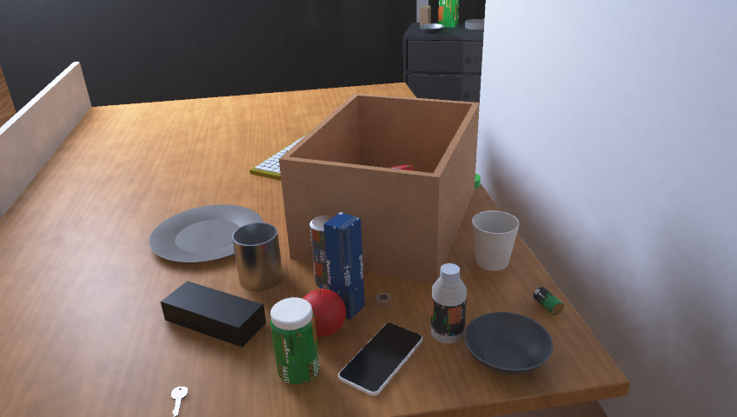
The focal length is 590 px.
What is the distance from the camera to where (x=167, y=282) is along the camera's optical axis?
1121 mm

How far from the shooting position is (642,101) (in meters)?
1.262

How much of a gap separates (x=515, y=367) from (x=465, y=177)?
47.9 cm

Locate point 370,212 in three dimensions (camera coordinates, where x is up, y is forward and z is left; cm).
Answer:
(-0.7, 106.1, -0.4)

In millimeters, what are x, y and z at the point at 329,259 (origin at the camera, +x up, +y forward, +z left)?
(-84, 967, 64)

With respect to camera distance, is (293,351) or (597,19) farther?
(597,19)

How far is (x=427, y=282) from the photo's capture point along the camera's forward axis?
1.093m

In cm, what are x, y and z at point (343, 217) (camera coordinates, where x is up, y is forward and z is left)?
(-1.5, 95.4, 4.0)

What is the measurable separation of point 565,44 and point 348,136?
674 mm

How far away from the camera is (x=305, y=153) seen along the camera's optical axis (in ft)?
3.769

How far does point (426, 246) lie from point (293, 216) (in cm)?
26.3

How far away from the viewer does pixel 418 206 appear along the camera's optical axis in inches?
40.24

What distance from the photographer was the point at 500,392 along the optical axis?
0.852 meters

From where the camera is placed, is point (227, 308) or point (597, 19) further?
point (597, 19)

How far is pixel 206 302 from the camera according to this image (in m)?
0.994

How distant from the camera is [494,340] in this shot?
0.941m

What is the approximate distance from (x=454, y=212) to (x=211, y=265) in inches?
19.53

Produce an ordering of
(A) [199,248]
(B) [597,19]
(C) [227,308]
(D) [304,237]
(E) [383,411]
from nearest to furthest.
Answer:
(E) [383,411] < (C) [227,308] < (D) [304,237] < (A) [199,248] < (B) [597,19]

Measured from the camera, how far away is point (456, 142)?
111.6 cm

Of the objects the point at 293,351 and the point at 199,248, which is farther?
the point at 199,248

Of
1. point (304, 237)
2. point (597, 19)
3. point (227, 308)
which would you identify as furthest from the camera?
point (597, 19)

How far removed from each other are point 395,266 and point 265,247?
24.4 centimetres

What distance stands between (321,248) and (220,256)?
25.2 cm
